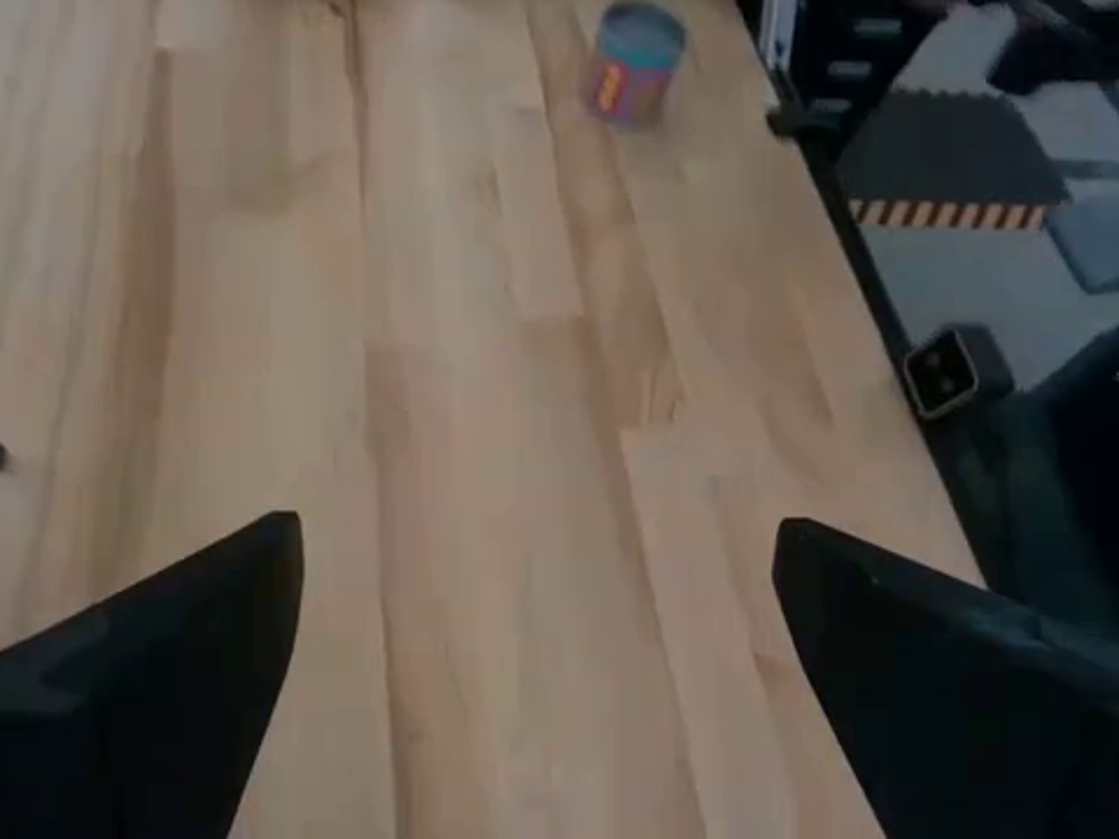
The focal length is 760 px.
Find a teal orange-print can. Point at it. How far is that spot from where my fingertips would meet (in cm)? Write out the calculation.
Where the fingertips would meet: pixel (557, 558), depth ≈ 11.0 cm
Teal orange-print can: pixel (635, 103), depth ≈ 54.9 cm
Ahead = object depth - fingertip depth = 54.9 - 11.0 = 43.9 cm
Right of the fingertips ≈ 9.8 cm
Down from the fingertips ≈ -25.5 cm
Distance = √(ahead² + right² + down²) = √(43.9² + 9.8² + (-25.5)²) = 51.7 cm
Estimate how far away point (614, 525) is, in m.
0.408
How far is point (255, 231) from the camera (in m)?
0.466
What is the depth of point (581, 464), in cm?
42.2
